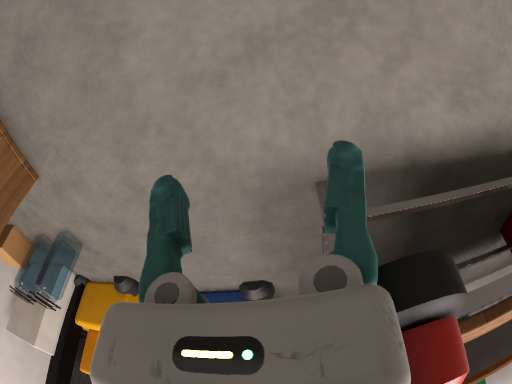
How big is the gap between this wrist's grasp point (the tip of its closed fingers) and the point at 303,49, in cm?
85.2

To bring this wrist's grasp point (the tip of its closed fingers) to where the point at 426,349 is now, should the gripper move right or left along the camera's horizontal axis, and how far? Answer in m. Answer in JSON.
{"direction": "right", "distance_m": 0.066}

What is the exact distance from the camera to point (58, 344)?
1.613 m

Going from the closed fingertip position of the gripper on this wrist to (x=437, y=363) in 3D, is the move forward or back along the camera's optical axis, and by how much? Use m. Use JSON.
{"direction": "back", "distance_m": 0.064}

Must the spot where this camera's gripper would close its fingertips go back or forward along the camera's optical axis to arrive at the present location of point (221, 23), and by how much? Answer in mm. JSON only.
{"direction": "forward", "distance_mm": 596}

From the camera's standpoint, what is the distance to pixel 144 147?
3.552 feet

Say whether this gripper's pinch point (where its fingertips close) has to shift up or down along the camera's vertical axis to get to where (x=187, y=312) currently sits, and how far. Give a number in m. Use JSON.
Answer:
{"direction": "down", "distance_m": 0.036}

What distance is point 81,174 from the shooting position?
46.94 inches

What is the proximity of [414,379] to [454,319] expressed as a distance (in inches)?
1.30

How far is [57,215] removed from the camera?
1.468 meters

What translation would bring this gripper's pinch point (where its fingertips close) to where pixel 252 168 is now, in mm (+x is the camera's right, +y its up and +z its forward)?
(-15, 103, 1050)

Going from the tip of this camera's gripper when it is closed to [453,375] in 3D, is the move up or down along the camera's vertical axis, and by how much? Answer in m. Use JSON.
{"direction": "down", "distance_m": 0.078}

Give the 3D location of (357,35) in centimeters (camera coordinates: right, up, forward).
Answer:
(37.2, 57.4, 72.8)

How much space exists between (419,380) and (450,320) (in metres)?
0.029

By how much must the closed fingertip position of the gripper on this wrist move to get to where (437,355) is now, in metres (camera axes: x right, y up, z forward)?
(0.070, -0.071, -0.062)

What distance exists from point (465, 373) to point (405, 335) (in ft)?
0.115

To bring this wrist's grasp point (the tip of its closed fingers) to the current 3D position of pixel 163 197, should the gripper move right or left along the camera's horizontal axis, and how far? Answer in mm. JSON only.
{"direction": "left", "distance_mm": 42}

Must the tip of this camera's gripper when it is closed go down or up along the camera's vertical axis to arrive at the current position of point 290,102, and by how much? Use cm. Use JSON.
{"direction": "up", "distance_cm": 34.8}

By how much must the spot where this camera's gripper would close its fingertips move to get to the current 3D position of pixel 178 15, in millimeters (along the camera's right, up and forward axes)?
(-272, 614, 565)

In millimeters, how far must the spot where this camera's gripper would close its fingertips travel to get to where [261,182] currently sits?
1112
